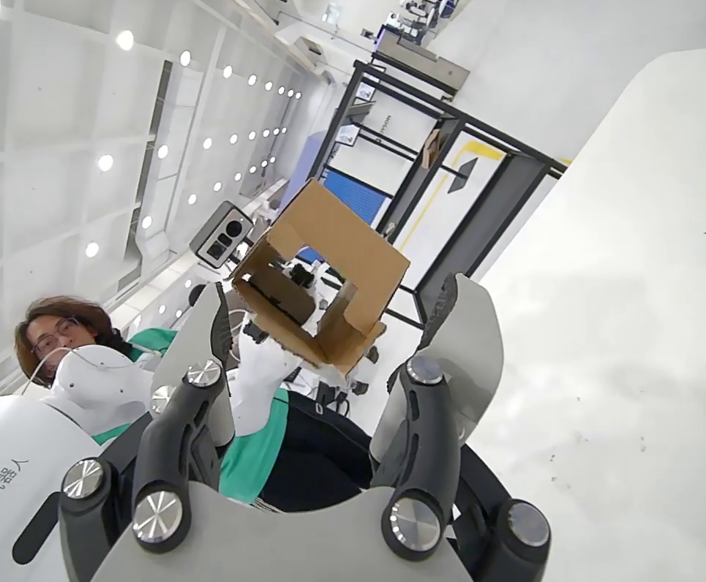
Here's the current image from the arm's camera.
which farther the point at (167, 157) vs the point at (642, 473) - The point at (167, 157).
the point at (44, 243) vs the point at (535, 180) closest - The point at (535, 180).
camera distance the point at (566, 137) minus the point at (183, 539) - 1.77 m.
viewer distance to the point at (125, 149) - 4.06 m.
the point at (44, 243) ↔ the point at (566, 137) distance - 4.80 m.
